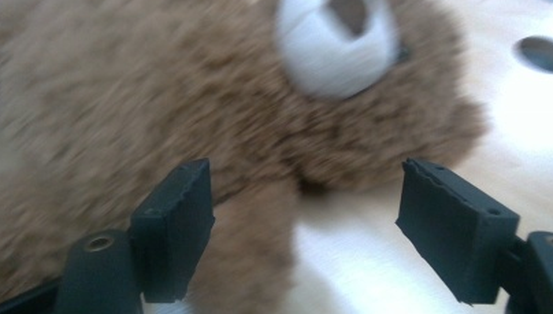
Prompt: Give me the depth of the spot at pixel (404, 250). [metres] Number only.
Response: 0.189

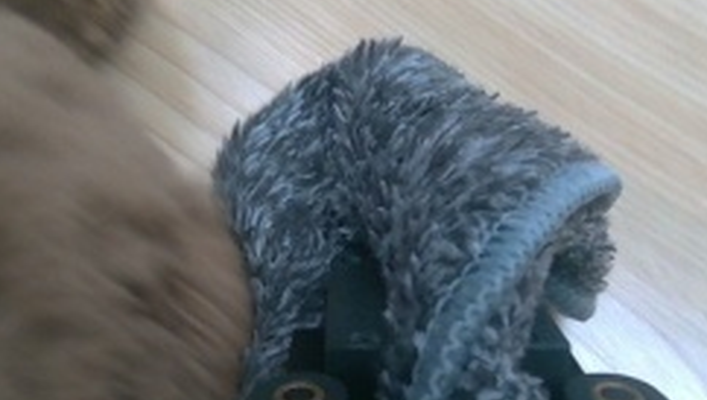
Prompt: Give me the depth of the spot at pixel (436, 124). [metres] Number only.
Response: 0.094

